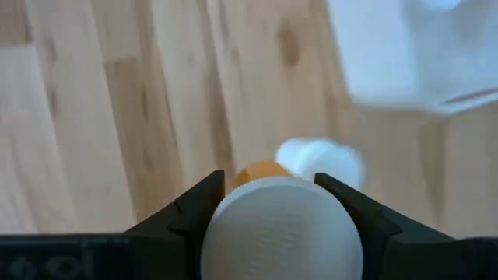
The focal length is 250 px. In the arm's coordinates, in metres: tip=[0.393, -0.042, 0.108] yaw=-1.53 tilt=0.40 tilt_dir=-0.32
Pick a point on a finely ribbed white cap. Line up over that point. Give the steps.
Finely ribbed white cap: pixel (282, 229)
Where the gripper would land: (274, 186)
Gap right in the picture ≈ -0.008 m, after correcting for the viewing angle (in raw pixels, the point is right of the landing spot)
Gap up in the picture ≈ -0.006 m
Picture right, in the arm's axes = (cos(yaw), sin(yaw)) = (cos(-1.53), sin(-1.53)) = (0.041, -0.999)
Picture up, in the arm's axes = (-sin(yaw), cos(yaw)) = (0.999, 0.041)
Move = gap right * picture right + gap up * picture up = -0.008 * (0.041, -0.999) + (-0.006) * (0.999, 0.041) = (-0.006, 0.008) m
New position = tip + move = (0.393, -0.042) + (-0.006, 0.008) = (0.387, -0.034) m
Distance to move = sqrt((-0.006)^2 + 0.008^2) = 0.010 m
Lined up to begin with (within 0.02 m)? 0.010 < 0.02, so yes
